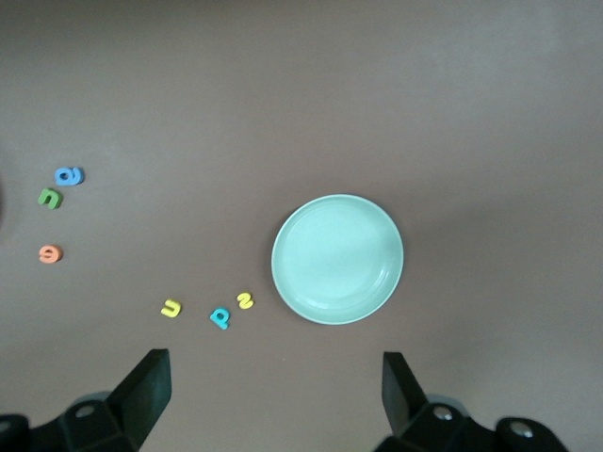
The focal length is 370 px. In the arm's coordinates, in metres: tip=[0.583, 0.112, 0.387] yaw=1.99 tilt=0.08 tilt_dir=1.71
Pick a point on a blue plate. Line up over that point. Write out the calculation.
Blue plate: pixel (337, 251)
Spot straight below the gripper: (273, 231)
Offset right in the picture: about 0.097 m
Offset up in the picture: about -0.033 m
Picture right, in the arm's axes = (cos(yaw), sin(yaw)) = (cos(1.99), sin(1.99)) = (-0.407, 0.913)
Picture up, in the arm's axes = (-sin(yaw), cos(yaw)) = (-0.913, -0.407)
Move = offset right * picture right + offset up * picture up = 0.097 * (-0.407, 0.913) + (-0.033) * (-0.913, -0.407) = (-0.009, 0.102) m
Goal = tip + move = (0.583, 0.112) + (-0.009, 0.102) = (0.574, 0.214) m
Length of the move = sqrt((-0.009)^2 + 0.102^2) = 0.102 m
Lined up before moving (within 0.02 m)? 0.102 >= 0.02, so no
